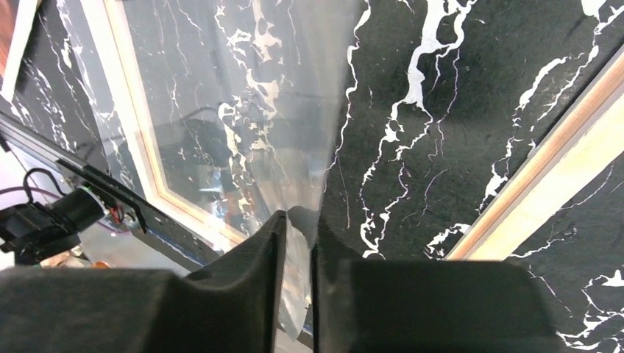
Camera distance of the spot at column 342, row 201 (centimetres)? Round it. 25 cm.
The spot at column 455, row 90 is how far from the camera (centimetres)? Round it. 16 cm.
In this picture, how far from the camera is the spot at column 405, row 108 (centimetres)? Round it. 18 cm.
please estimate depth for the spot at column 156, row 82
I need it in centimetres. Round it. 28 cm.
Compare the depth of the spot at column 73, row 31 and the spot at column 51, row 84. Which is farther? The spot at column 51, row 84.
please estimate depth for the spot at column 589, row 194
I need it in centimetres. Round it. 16 cm.
